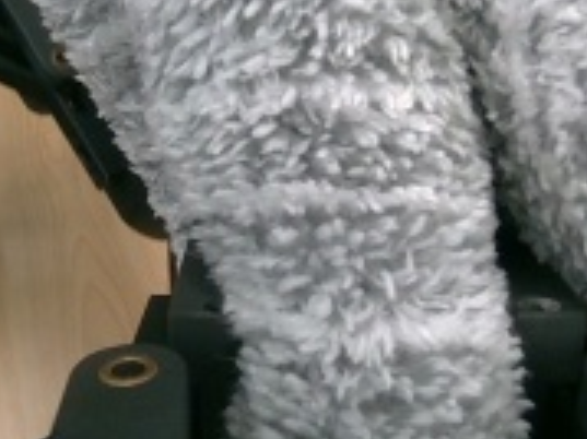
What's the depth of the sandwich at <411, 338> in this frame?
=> I can't answer that: there isn't a sandwich in the photo.
the depth at the cloth at <382, 73>?
=> 0.072 m
Camera-to-point at <185, 299> range?
=> 0.080 m
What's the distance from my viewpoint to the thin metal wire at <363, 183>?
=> I don't see a thin metal wire.
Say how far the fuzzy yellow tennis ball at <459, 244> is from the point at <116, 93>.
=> This photo doesn't show any fuzzy yellow tennis ball.
